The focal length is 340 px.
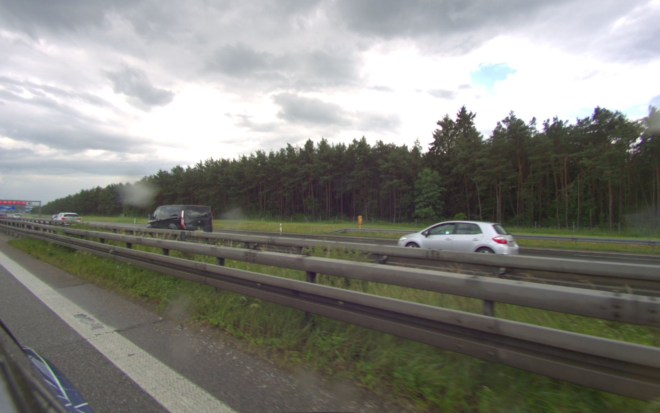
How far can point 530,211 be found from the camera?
41.3m

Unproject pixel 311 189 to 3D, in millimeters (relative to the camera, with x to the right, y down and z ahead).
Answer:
(-2582, -2858, 65589)

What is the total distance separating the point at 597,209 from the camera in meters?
38.3

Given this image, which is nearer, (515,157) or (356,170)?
(515,157)

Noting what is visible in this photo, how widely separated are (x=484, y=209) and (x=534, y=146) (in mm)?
10259

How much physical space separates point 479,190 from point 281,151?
38.1 meters

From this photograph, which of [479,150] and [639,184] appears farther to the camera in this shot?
[479,150]

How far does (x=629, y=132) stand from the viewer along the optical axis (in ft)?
111

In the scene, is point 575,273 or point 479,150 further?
point 479,150

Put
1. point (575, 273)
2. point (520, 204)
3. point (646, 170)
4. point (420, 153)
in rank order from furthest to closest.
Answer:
1. point (420, 153)
2. point (520, 204)
3. point (646, 170)
4. point (575, 273)

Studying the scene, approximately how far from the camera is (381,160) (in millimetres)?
55259

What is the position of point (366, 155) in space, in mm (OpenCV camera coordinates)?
(6693, -7785, 55409)

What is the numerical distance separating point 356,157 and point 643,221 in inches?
1437

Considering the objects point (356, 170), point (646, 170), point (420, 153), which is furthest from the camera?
point (420, 153)

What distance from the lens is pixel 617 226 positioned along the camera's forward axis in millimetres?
36117

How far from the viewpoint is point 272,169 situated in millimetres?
68437

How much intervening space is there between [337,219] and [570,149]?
120ft

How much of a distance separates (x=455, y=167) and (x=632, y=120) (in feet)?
70.3

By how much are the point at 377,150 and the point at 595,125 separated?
32381 millimetres

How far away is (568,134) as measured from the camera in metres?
47.8

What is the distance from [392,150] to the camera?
5618 cm

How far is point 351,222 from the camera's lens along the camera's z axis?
2362 inches

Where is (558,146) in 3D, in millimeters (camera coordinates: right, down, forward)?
(28702, -6963, 42111)
